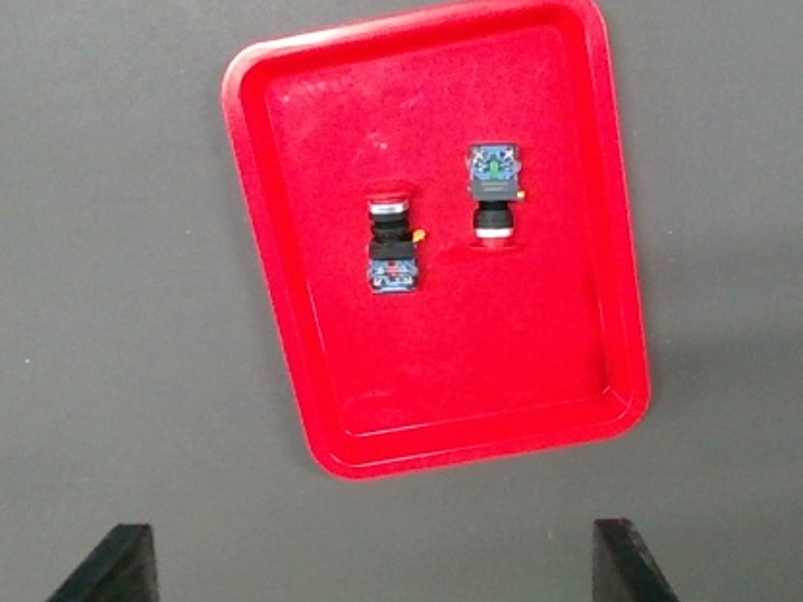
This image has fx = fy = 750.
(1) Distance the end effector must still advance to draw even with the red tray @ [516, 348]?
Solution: The red tray @ [516, 348]: 42.4 centimetres.
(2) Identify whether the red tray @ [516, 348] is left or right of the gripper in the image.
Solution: Looks like right.
